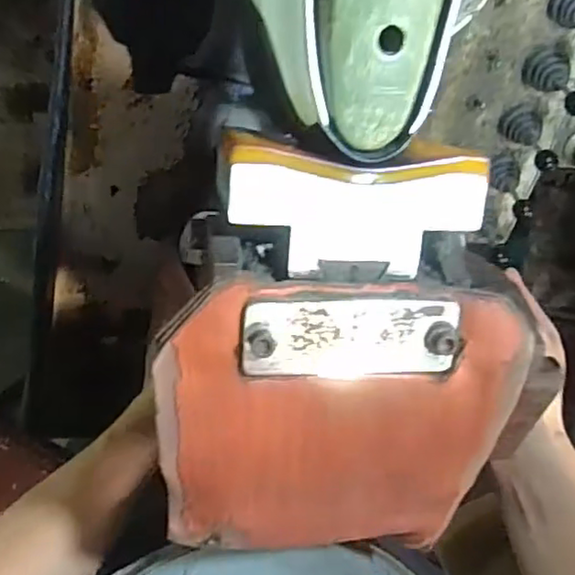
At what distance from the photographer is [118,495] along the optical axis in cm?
41.5

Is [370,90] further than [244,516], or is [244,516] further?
[244,516]

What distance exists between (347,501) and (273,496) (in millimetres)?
35

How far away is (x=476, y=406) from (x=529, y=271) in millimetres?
874

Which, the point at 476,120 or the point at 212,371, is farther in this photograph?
the point at 476,120

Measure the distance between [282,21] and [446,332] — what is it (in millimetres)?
133

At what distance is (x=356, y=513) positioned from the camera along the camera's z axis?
0.299 metres

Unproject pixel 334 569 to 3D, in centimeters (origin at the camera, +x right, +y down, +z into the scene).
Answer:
(3.0, 17.9, 41.3)

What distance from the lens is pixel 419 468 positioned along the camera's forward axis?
28.7cm

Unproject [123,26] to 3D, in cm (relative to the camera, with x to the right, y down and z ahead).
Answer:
(-11.4, -18.2, 42.3)

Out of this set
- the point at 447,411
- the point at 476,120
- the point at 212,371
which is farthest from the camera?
the point at 476,120

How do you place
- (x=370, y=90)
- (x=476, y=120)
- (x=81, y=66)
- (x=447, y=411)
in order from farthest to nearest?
(x=476, y=120)
(x=81, y=66)
(x=447, y=411)
(x=370, y=90)

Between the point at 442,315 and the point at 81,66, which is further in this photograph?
the point at 81,66

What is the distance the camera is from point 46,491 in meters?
0.417

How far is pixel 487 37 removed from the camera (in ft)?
1.864

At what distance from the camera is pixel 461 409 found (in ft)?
0.864

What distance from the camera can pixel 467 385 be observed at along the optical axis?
0.840ft

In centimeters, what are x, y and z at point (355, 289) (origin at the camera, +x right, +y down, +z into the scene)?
(2.6, 0.0, 24.0)

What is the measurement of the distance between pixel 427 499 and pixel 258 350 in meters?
0.133

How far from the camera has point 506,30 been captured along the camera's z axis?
564mm

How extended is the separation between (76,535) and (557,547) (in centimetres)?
30.3

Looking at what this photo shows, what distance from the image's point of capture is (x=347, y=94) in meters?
0.215

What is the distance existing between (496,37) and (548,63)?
53 millimetres
